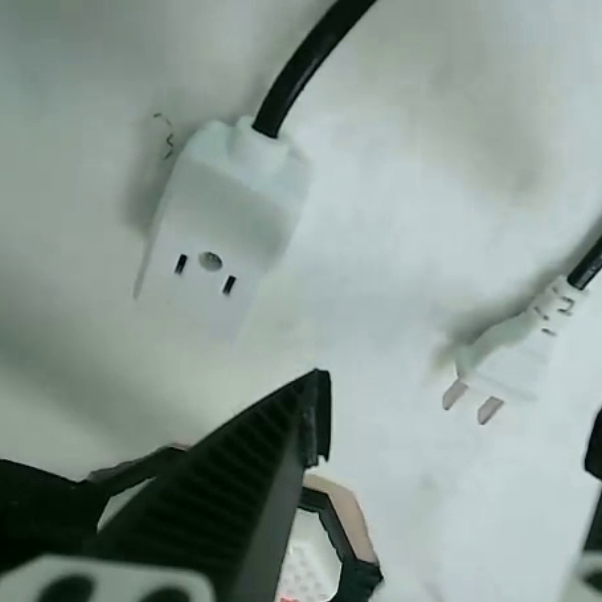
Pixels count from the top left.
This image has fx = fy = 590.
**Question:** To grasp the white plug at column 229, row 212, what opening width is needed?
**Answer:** The white plug at column 229, row 212: about 3 centimetres.

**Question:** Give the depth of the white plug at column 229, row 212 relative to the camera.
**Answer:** About 13 centimetres from the camera.

